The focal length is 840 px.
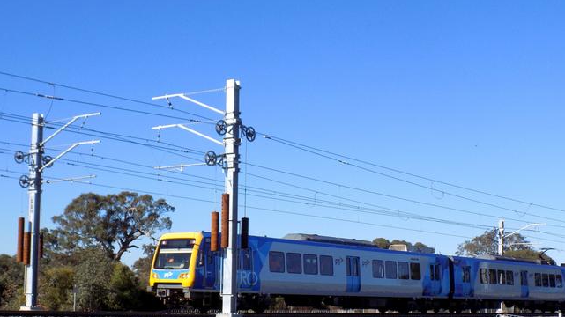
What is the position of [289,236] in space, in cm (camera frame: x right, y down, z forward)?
(29, 317, 3428)

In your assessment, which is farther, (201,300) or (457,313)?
(457,313)

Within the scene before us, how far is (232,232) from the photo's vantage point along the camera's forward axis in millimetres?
23206

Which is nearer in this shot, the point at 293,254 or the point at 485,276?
the point at 293,254

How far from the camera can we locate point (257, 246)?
30.8 meters

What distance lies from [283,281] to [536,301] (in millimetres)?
22849

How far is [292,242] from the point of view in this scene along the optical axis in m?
32.5

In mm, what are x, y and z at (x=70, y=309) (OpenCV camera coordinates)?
(-10824, 7702, 42984)

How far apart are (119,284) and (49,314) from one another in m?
18.7

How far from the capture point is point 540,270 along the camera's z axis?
159 ft

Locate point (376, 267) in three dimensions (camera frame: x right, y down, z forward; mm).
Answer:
(4093, 4724, 36592)

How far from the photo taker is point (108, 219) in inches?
2776

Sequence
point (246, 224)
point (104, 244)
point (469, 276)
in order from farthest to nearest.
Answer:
point (104, 244) → point (469, 276) → point (246, 224)

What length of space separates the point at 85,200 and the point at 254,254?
4329 centimetres

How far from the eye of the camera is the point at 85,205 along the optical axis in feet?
233

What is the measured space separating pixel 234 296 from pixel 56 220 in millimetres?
51918

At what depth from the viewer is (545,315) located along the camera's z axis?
40803 mm

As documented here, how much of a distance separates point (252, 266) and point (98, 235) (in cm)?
4207

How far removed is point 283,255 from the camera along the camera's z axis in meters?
31.9

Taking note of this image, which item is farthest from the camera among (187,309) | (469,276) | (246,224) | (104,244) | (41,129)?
(104,244)

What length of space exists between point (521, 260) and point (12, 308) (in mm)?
27963

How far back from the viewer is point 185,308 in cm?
3144

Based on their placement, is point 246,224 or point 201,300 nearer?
point 246,224
